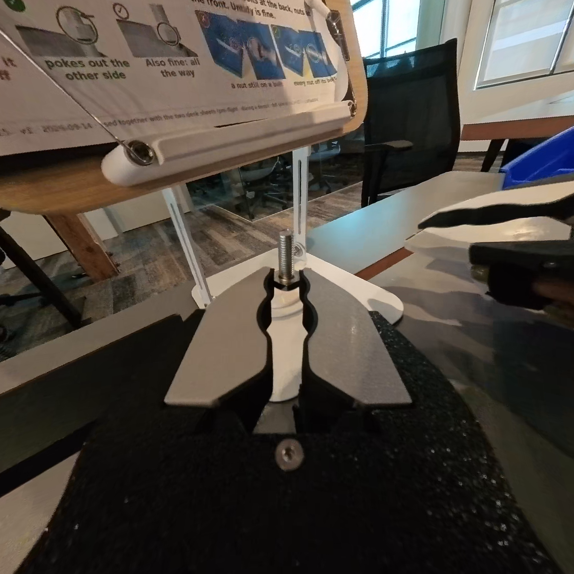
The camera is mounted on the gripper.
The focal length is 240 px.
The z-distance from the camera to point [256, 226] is 248 cm.
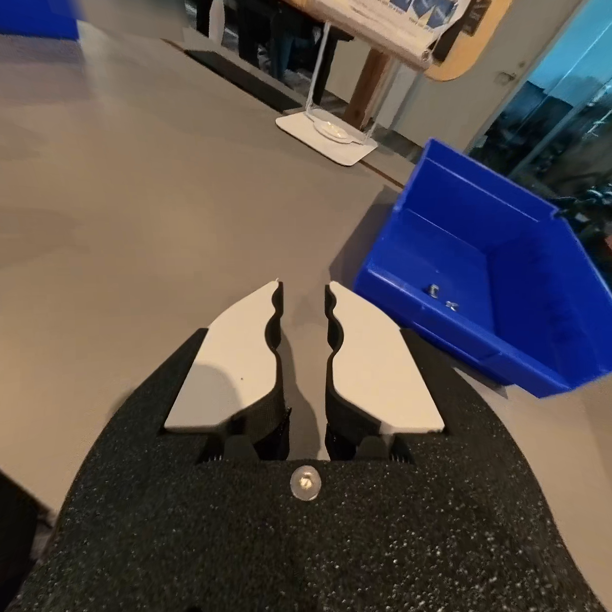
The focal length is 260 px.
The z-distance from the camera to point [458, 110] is 295 cm.
